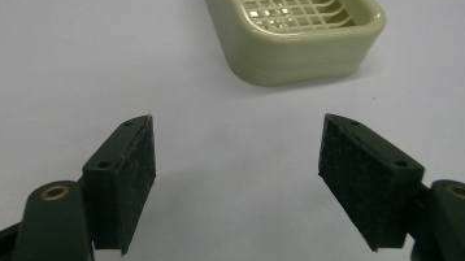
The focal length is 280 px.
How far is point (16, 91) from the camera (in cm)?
14.7
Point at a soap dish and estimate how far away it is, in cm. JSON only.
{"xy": [298, 17], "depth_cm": 17.2}
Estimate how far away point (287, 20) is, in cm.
17.1
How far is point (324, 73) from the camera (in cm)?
16.5
